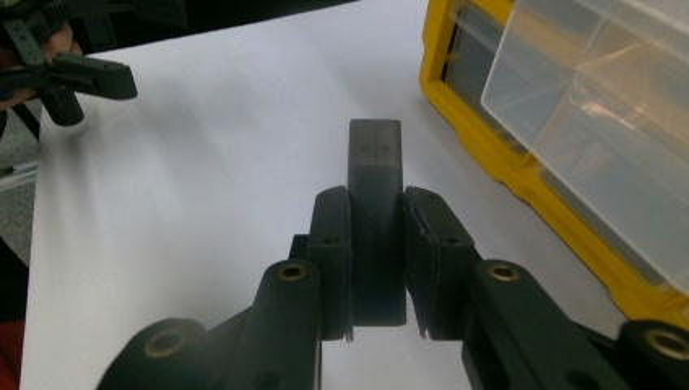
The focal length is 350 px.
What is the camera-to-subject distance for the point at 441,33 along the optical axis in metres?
0.298

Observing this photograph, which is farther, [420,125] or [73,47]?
[420,125]

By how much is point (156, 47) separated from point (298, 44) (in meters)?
0.166

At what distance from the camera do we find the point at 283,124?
337 mm

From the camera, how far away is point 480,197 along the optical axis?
0.937 feet

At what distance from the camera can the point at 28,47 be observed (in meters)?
0.205

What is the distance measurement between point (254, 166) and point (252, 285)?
0.355 feet

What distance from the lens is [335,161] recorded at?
30.9 centimetres

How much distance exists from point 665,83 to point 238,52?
0.382m

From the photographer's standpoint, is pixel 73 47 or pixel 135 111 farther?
pixel 135 111

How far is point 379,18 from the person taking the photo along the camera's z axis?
0.457 m

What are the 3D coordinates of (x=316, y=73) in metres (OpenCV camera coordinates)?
(-0.030, -0.131, 0.385)

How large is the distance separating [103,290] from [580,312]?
0.320 metres

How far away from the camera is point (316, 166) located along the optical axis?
306 mm

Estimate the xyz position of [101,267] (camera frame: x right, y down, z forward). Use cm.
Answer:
(-17.2, 5.2, 25.0)

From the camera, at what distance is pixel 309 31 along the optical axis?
43.7 cm

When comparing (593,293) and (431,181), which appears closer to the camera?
(593,293)

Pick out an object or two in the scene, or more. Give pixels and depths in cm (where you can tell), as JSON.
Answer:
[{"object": "pulled-out drawer", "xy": [600, 122], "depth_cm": 20.2}, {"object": "dark grey rectangular block", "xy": [374, 153]}]
